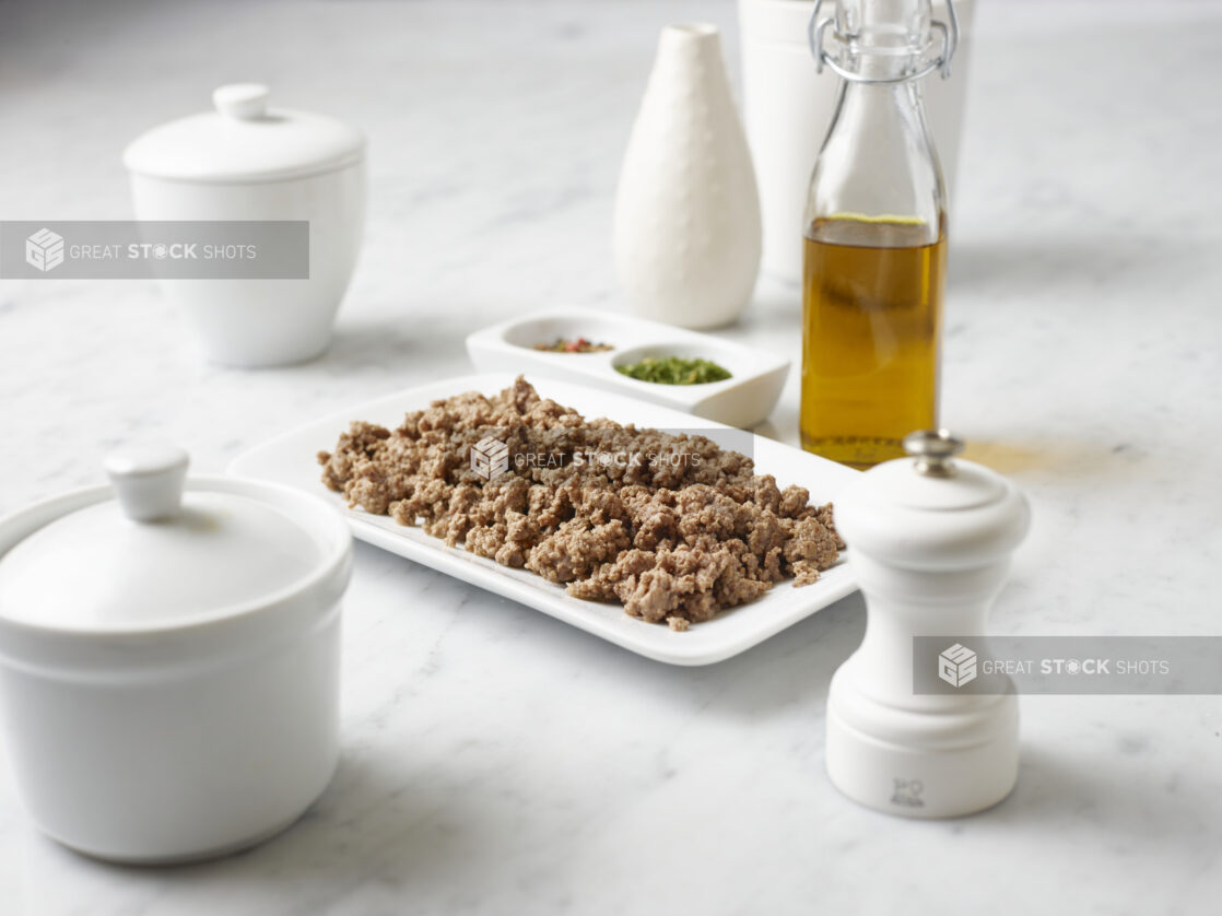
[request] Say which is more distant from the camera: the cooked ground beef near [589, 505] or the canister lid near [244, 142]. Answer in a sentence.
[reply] Between the cooked ground beef near [589, 505] and the canister lid near [244, 142], the object deeper in the scene is the canister lid.
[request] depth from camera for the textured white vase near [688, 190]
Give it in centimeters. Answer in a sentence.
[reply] The z-distance from the camera to the textured white vase near [688, 190] is 87.9 cm.
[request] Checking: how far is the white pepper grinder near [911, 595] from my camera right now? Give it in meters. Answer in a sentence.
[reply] Relative to the camera, the white pepper grinder near [911, 595] sits at a depth of 0.551 m.
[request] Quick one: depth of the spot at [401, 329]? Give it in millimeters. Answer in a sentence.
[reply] The camera sees the spot at [401, 329] at a depth of 942 mm.
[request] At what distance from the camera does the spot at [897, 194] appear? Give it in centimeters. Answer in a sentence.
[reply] The depth of the spot at [897, 194] is 74.3 cm.
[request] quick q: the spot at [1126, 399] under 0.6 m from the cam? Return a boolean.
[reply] false
